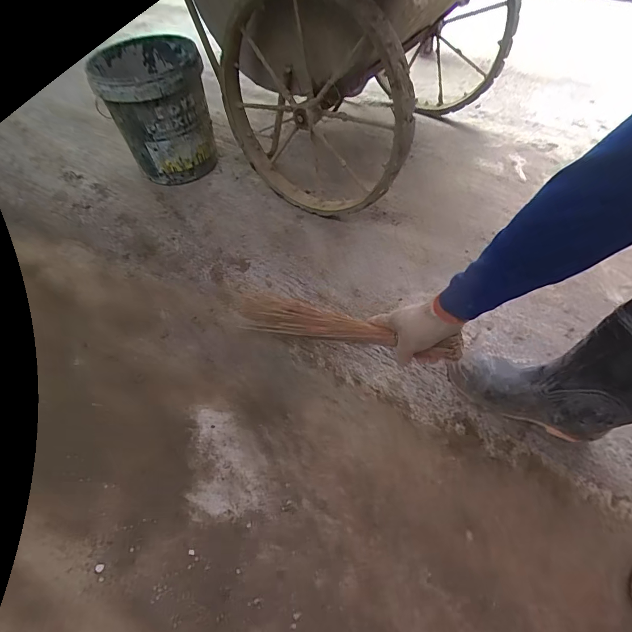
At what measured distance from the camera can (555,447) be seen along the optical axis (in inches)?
28.23

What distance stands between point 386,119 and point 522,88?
540mm

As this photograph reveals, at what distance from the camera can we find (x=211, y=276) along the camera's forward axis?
1.02 m

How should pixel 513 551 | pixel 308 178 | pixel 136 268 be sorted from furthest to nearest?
pixel 308 178 → pixel 136 268 → pixel 513 551

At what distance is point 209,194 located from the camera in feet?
3.95

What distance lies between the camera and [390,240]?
3.456 feet

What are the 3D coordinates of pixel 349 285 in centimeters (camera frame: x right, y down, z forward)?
(8.3, -7.6, 96.8)

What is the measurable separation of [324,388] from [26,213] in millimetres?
1094

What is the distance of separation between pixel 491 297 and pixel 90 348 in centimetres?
87.8

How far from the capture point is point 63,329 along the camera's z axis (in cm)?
94.4

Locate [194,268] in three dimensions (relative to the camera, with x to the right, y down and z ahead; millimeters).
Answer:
(-325, -127, 1034)

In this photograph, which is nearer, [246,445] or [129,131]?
[246,445]

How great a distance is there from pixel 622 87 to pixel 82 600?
7.327 feet

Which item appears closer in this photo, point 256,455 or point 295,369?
point 256,455

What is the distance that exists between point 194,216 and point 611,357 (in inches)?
41.28

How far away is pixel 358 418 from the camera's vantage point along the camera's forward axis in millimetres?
792

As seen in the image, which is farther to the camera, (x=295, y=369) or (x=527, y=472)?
(x=295, y=369)

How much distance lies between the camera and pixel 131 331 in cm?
93.9

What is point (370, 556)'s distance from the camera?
649mm

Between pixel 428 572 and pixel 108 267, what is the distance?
104.2 centimetres

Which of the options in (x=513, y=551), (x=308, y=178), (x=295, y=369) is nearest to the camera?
(x=513, y=551)

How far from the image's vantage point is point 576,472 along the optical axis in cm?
69.5

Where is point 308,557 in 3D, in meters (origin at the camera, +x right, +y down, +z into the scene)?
(-0.012, 0.408, 0.652)
